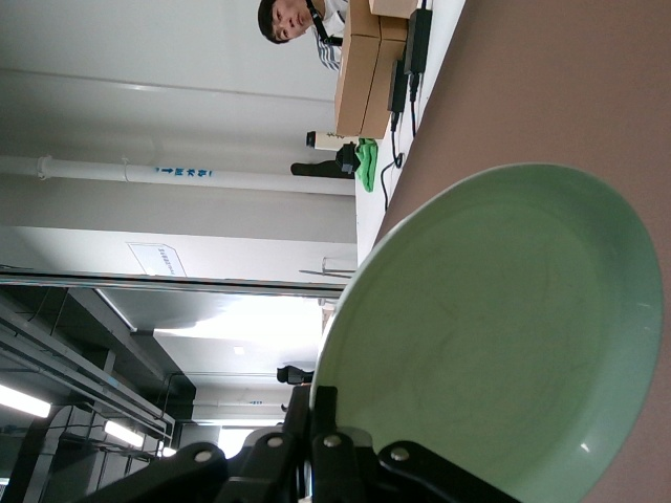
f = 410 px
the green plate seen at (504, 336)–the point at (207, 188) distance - 3.14 m
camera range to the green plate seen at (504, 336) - 0.19 m
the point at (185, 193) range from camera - 3.04 m
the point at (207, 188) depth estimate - 3.09 m
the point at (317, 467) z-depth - 0.10 m
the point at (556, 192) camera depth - 0.16 m
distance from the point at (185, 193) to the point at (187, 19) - 1.17 m
